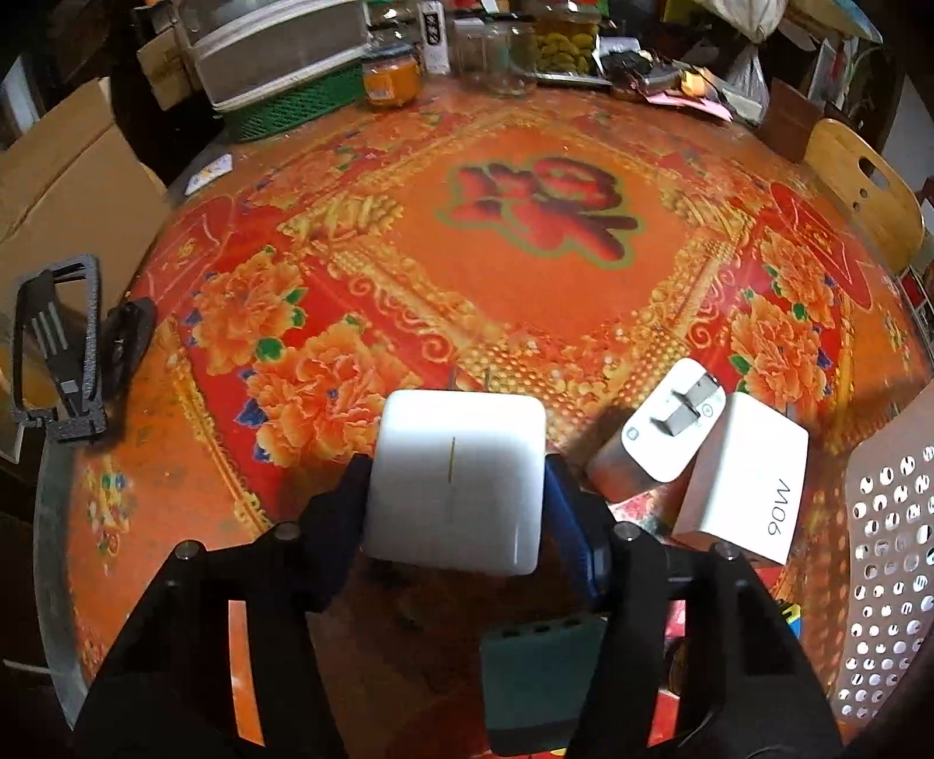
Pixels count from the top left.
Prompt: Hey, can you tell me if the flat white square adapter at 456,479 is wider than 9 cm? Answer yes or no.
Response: No.

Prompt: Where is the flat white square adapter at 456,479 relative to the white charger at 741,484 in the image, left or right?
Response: Left.

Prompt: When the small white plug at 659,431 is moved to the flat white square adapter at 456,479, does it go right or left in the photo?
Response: Left.

